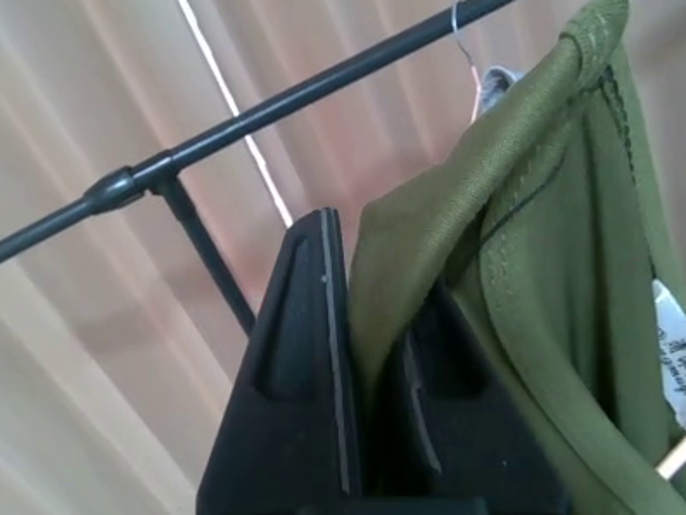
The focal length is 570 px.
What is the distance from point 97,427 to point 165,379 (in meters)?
0.150

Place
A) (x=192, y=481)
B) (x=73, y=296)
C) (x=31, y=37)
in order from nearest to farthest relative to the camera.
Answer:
(x=31, y=37), (x=73, y=296), (x=192, y=481)

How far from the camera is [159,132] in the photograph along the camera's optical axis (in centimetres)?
77.9

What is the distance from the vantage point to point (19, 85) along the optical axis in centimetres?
69.1

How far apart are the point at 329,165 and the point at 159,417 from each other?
0.541 m

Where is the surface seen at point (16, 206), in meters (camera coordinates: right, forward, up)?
(-0.455, 0.753, 0.071)

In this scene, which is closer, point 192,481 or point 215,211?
point 215,211

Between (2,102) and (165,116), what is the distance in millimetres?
205

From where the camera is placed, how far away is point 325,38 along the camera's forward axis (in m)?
0.793

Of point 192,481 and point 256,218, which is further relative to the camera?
point 192,481

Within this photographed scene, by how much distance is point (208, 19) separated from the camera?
2.421ft

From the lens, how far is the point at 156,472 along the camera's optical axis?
1047 mm

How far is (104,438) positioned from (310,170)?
1.965 feet

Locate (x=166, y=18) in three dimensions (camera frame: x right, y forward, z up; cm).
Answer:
(-23.0, 71.7, 31.3)

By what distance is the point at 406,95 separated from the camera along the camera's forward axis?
0.870 m

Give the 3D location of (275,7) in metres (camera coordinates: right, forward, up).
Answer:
(-0.092, 0.755, 0.339)

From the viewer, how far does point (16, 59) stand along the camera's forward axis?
2.218 ft

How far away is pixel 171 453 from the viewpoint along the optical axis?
1039 mm

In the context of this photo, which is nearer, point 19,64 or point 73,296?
point 19,64

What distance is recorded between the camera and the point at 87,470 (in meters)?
0.996

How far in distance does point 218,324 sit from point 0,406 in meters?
0.377

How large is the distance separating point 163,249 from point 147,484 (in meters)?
0.497

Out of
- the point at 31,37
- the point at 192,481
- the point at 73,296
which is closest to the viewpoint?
the point at 31,37
